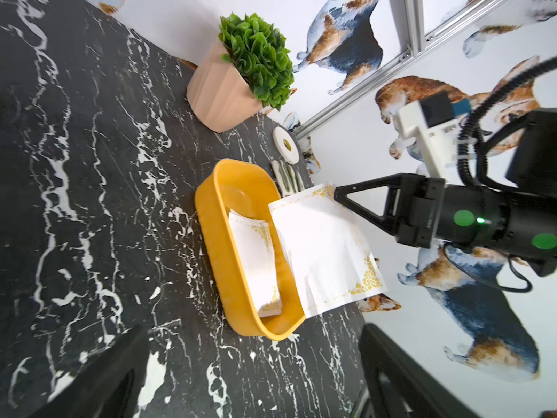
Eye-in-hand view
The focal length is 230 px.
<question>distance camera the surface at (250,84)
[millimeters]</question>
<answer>356 millimeters.</answer>
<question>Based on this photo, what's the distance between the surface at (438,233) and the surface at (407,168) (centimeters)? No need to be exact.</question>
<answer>Estimated: 54 centimeters.</answer>
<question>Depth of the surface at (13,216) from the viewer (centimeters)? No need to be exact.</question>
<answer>It's about 17 centimeters away.</answer>
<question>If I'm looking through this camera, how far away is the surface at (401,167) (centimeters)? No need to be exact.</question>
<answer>73 centimeters or so.</answer>
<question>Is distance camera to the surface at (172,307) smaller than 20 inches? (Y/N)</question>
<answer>Y</answer>
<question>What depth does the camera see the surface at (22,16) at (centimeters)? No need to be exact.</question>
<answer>It's 23 centimeters away.</answer>
